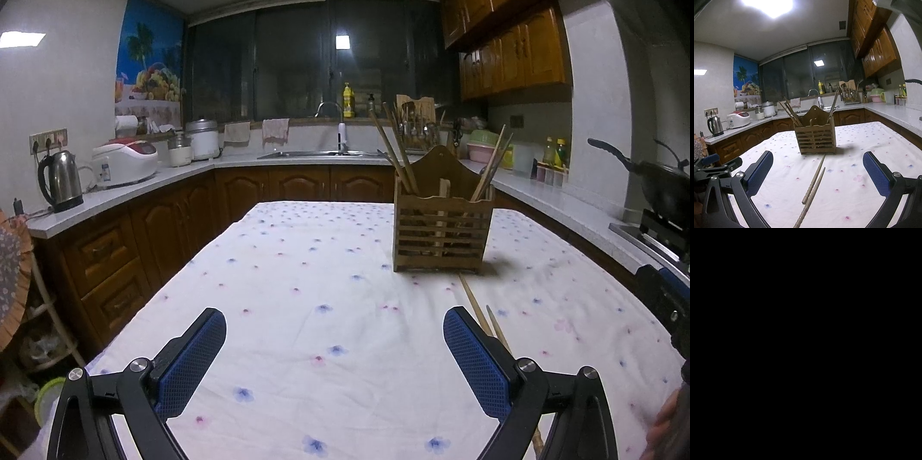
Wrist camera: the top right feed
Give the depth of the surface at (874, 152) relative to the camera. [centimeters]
The camera is 30.4 cm from the surface at (874, 152).
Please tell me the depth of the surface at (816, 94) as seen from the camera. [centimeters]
That's 207.2 cm.
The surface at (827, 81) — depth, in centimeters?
207.9 cm, roughly.
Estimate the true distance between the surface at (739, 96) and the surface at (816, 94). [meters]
Looks like 1.559 m.
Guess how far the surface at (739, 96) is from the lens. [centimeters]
185.8 cm.
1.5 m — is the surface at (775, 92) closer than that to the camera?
No.
